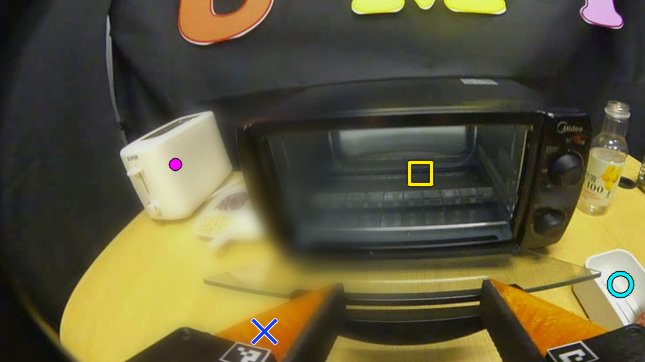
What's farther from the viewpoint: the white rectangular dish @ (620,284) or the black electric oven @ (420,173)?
black electric oven
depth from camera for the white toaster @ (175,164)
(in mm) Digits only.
430
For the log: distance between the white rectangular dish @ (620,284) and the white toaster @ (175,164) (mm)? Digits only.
633
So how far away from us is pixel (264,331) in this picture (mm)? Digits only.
103
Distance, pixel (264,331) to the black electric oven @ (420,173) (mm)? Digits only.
355
